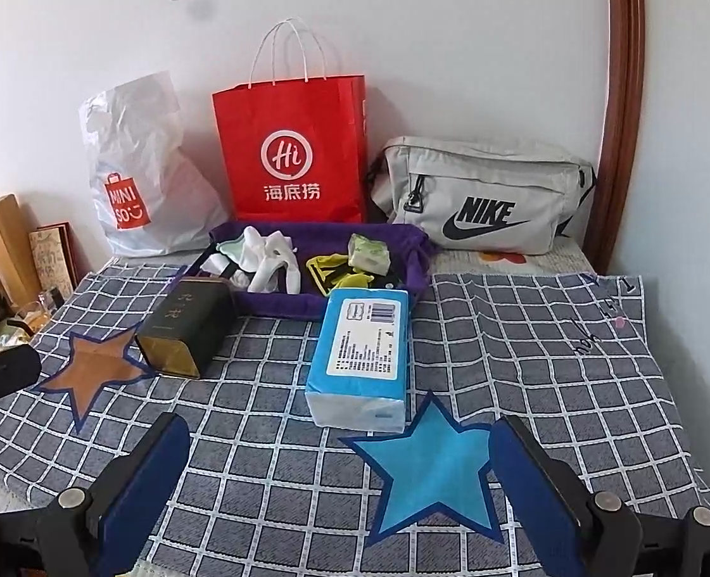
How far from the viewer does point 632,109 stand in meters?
0.54

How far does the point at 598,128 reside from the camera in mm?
626

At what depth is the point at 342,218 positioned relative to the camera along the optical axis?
0.66 meters

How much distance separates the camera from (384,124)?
2.224 ft

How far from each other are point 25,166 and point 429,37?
1.03m

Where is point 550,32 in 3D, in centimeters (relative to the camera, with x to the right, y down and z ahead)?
(36.2, -47.6, 54.0)

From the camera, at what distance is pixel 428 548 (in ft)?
0.84

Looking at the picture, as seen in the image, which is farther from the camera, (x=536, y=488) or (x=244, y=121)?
(x=244, y=121)

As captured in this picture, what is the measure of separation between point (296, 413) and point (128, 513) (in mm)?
325

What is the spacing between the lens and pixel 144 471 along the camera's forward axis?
0.257ft

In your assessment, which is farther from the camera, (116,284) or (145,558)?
(116,284)

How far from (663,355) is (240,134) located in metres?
0.81

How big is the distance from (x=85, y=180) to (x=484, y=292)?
91.4 cm

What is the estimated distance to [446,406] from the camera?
0.38 m

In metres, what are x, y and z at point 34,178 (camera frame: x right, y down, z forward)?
(-0.852, -0.313, 0.754)

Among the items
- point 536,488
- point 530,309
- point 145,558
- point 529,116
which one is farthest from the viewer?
point 529,116

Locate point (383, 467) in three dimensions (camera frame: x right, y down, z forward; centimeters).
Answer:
(2.7, 16.0, 32.3)

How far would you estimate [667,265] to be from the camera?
51.1 centimetres

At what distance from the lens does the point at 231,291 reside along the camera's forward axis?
1.587ft

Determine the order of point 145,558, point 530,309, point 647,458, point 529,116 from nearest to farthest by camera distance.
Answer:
point 145,558 < point 647,458 < point 530,309 < point 529,116

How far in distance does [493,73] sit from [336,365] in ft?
1.94

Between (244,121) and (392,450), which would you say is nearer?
(392,450)

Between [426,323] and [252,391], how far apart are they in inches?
9.04
